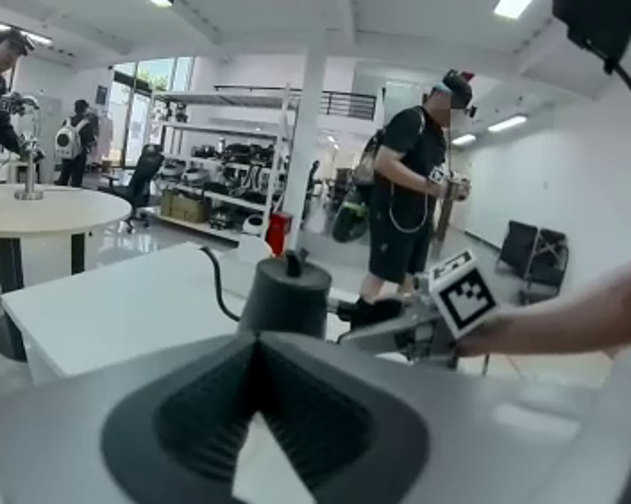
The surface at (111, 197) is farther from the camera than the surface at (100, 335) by 3 feet.
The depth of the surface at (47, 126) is 10 feet.
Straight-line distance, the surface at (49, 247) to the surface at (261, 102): 9 feet.
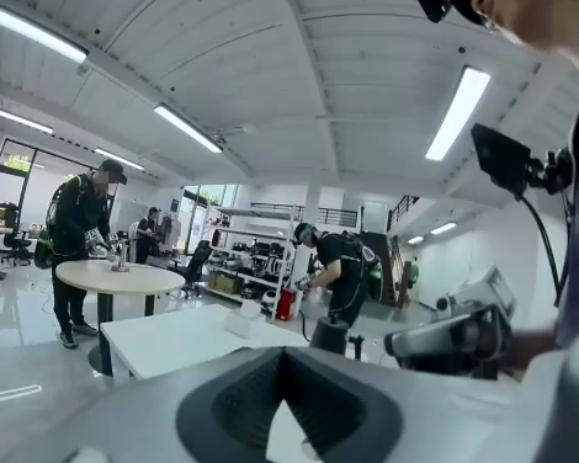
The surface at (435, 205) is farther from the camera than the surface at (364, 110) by 4 feet.
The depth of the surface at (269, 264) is 10 feet.
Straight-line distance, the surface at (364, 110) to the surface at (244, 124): 5 feet.
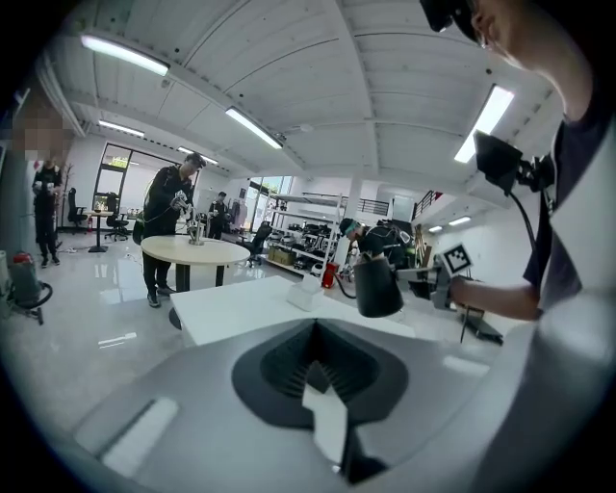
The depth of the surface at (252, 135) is 8 feet.
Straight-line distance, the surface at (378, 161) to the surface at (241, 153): 12 feet.
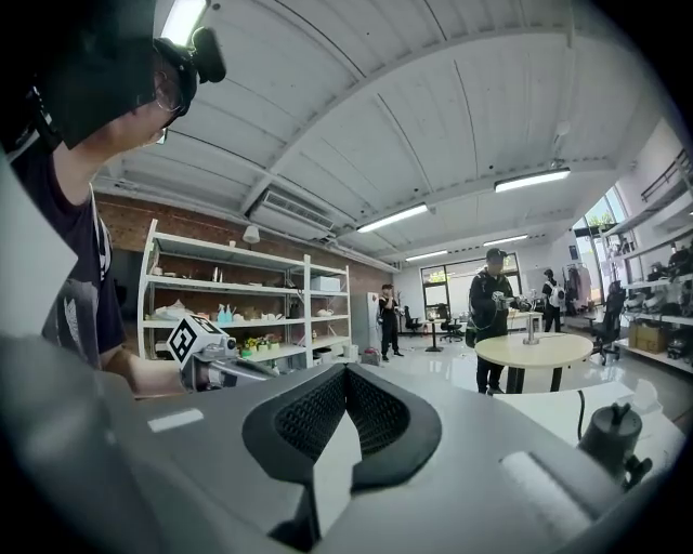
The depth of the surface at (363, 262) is 16 feet.
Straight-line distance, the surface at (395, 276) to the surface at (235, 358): 20 feet.
